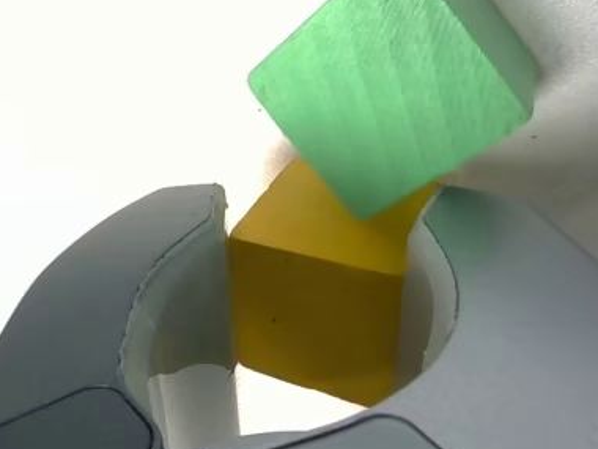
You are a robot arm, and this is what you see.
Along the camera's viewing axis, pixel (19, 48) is 7.4 inches out.
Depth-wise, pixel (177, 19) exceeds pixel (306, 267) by 2.0 inches.
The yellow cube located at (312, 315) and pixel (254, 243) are 0.7 inches apart.
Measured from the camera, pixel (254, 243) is 4.7 inches away.
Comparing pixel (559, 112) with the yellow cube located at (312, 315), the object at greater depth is pixel (559, 112).
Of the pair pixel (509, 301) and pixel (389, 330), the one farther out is pixel (389, 330).
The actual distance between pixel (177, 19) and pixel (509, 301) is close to 4.9 inches.
